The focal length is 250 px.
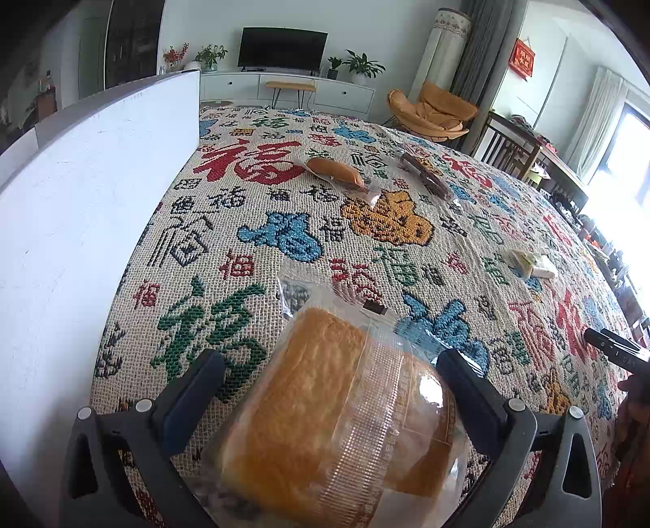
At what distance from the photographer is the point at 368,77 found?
1.95 m

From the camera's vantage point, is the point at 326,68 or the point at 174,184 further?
the point at 326,68

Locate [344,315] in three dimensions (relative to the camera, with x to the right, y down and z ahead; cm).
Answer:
(0.9, 2.0, 14.0)

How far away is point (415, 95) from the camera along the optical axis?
1966 mm

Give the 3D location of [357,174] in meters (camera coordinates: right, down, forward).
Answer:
(0.028, -0.102, 0.226)

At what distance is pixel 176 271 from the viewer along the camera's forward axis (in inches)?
5.30

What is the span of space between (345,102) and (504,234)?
2.54 metres

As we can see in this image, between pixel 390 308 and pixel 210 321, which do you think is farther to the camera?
pixel 390 308

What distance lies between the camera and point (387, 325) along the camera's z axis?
0.14 m

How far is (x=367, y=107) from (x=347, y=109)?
214 mm

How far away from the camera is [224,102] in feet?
6.08

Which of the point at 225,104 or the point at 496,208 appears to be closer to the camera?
the point at 496,208

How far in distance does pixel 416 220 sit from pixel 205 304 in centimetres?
19.2

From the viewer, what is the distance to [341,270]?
163mm

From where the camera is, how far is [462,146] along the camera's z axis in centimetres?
201.5

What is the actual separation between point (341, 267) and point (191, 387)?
11.8 centimetres

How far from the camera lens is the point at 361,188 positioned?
225 millimetres

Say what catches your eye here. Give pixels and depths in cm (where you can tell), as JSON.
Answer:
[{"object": "tablecloth", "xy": [284, 244], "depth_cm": 16.7}, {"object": "white box", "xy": [81, 244]}, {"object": "bread pack", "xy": [325, 414], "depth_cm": 7.0}]
